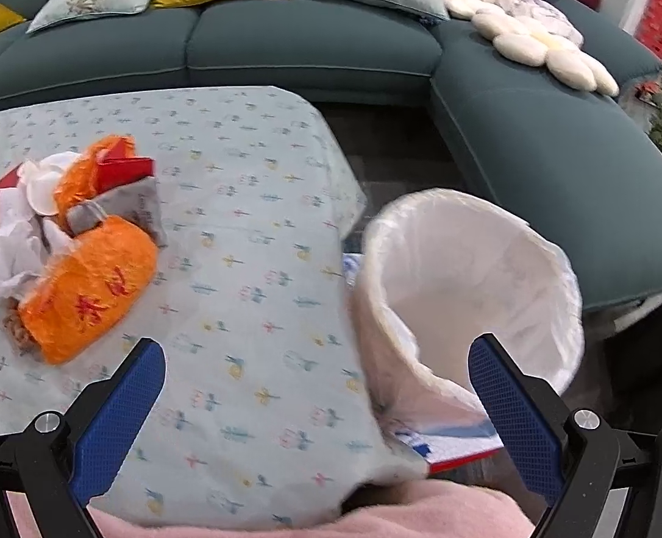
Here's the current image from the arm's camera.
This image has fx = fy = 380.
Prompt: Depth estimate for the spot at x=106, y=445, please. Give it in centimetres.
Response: 7.2 cm

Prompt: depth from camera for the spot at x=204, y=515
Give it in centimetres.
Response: 22.9 cm

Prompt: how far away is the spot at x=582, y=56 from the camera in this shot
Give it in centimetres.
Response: 84.5 cm

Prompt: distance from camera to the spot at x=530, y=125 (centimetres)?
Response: 68.1 cm

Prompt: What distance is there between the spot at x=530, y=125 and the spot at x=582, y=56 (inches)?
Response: 20.9 in

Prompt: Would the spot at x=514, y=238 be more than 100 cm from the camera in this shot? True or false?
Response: False

